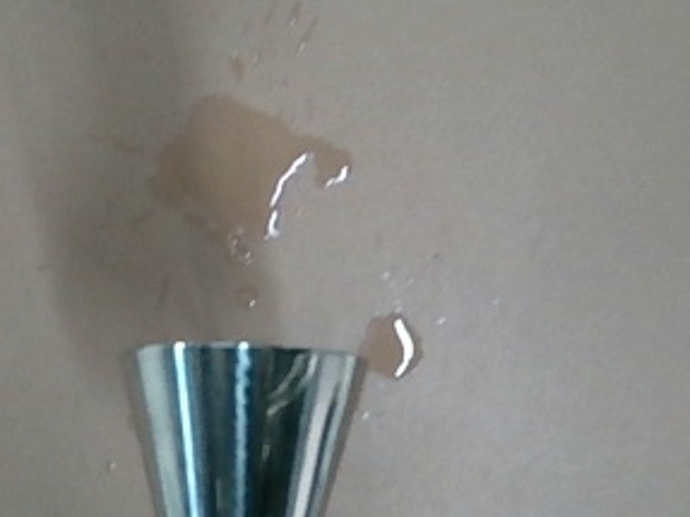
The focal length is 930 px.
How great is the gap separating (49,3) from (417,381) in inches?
7.37

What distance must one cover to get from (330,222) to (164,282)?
0.213 feet

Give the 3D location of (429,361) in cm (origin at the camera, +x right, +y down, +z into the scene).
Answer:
(3.1, 3.9, 35.3)

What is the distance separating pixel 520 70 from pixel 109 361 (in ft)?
0.599

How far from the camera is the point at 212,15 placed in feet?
1.038

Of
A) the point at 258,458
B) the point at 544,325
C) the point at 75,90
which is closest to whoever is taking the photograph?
the point at 258,458

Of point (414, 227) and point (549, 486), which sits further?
point (549, 486)

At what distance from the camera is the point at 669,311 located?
35.0 cm

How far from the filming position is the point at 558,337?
0.352 meters

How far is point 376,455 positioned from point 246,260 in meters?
0.094

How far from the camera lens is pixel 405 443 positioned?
363 mm

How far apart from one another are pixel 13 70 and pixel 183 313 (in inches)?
4.08

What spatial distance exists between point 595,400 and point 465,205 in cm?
9.3

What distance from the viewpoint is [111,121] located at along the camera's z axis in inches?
12.79

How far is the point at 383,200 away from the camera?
1.102 ft

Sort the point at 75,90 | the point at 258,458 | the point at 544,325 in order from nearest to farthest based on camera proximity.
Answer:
the point at 258,458 → the point at 75,90 → the point at 544,325

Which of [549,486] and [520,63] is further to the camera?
[549,486]

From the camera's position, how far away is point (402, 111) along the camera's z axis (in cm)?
32.7

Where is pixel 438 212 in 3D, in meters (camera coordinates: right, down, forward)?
(0.033, -0.016, 0.338)

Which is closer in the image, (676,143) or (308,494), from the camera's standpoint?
(308,494)

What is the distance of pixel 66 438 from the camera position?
14.13 inches

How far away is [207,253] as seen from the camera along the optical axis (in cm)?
34.0

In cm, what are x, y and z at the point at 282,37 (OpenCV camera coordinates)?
(-2.1, -7.4, 31.9)
